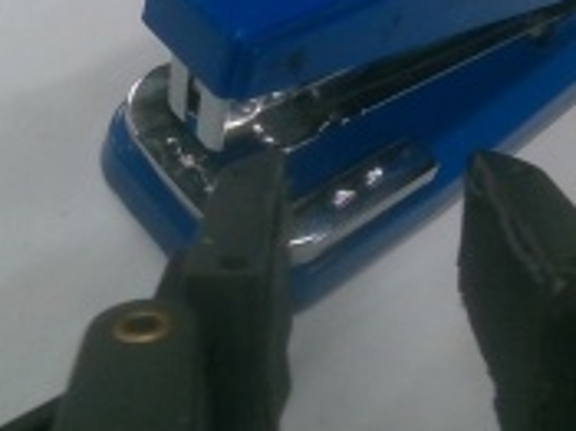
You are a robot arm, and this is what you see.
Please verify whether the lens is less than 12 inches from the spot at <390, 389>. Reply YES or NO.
YES.
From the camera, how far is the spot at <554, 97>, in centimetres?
Around 17.2 centimetres.
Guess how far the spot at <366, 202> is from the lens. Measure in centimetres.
Around 13.5 centimetres.
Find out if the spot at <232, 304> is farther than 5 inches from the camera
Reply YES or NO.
NO.
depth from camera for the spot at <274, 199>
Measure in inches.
Around 3.5 inches.
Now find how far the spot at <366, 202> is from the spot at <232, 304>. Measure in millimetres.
Around 66 millimetres.
